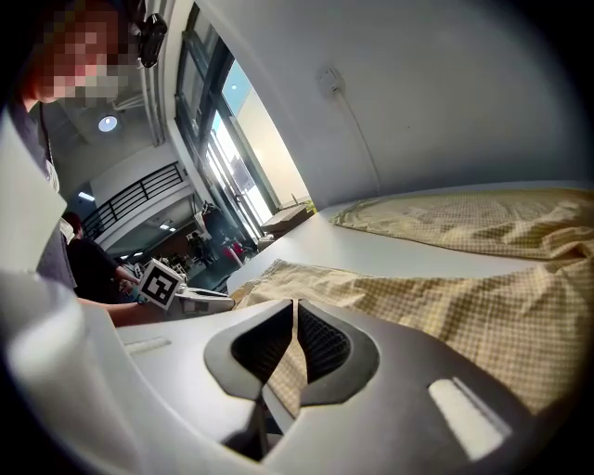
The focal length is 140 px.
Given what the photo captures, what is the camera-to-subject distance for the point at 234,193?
2250 millimetres

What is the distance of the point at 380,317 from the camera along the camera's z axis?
0.128 m

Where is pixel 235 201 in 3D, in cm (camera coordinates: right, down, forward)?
(-112.1, -58.2, 237.1)

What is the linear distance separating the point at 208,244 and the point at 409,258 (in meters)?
4.360

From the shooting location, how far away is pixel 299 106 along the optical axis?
512mm

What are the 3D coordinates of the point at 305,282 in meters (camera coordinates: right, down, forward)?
(0.016, 0.093, 0.260)

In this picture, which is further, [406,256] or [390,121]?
[390,121]

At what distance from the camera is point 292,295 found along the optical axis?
9.37 inches

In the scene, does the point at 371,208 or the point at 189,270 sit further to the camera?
the point at 189,270

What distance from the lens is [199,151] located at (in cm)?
230.0

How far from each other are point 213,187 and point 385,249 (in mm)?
3727

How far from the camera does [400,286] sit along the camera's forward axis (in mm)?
139

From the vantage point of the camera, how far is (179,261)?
3700mm

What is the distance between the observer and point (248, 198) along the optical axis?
2056 mm

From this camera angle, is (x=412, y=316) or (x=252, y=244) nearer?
(x=412, y=316)

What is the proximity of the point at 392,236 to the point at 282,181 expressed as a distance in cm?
130.1

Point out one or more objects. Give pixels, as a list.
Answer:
- cloth (464, 306)

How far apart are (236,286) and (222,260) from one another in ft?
12.151
